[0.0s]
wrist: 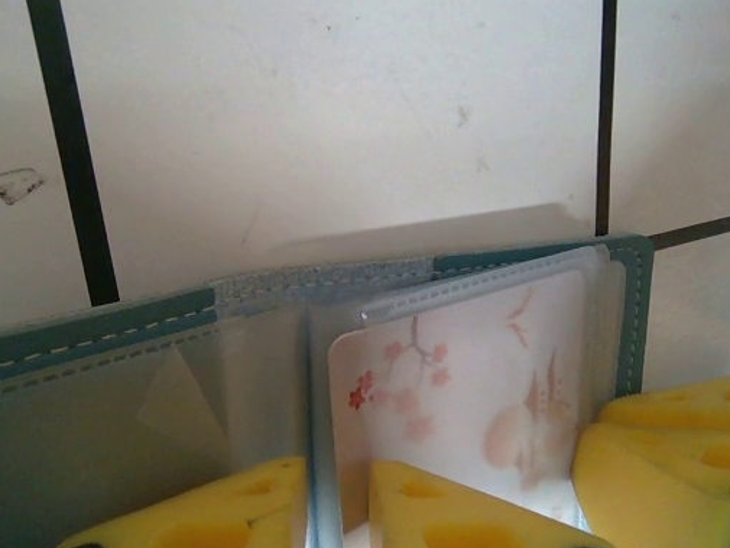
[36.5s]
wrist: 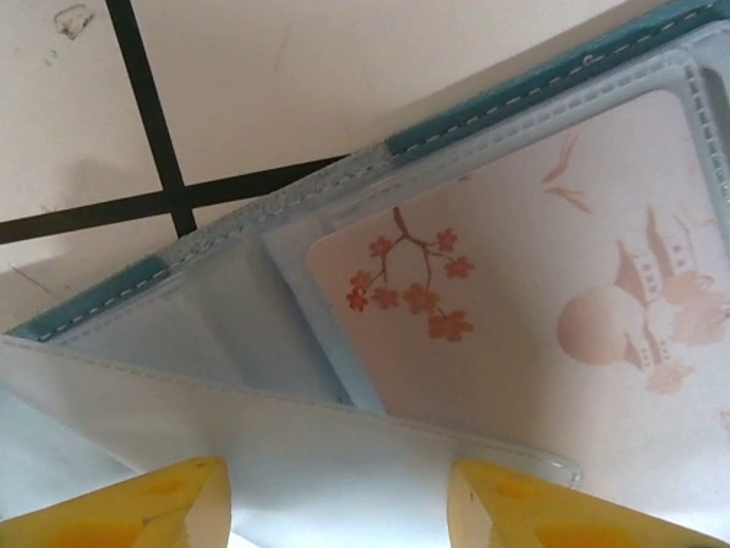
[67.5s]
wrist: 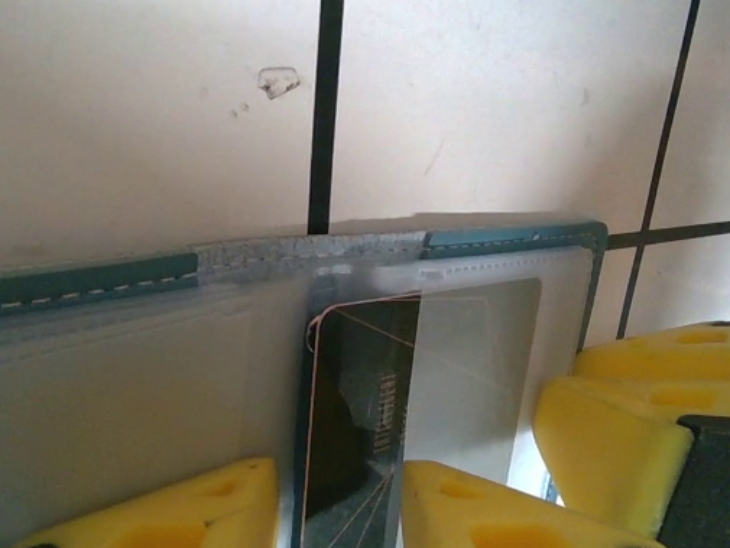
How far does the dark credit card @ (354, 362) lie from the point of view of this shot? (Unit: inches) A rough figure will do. ~4 in
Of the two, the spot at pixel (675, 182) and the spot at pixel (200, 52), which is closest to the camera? the spot at pixel (200, 52)
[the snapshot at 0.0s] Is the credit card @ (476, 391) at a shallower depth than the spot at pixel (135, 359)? no
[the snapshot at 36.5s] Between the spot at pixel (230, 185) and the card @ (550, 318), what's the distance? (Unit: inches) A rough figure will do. ~2 in
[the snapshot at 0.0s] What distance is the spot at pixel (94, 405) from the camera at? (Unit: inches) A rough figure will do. ~3 in
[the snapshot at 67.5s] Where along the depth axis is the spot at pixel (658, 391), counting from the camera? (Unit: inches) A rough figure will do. ~4 in
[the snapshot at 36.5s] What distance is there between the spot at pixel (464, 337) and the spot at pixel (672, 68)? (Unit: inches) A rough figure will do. ~2 in
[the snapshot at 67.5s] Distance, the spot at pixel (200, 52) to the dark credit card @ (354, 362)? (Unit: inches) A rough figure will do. ~2 in
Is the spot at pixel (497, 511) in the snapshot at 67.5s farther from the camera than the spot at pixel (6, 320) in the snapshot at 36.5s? no
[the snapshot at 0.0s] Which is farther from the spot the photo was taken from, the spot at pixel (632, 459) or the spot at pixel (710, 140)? the spot at pixel (710, 140)
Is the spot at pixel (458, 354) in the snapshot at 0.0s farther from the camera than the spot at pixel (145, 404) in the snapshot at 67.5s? yes
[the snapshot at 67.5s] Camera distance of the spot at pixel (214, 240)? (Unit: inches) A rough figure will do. ~3 in
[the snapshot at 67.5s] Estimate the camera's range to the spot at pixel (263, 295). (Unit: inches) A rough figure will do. ~3 in
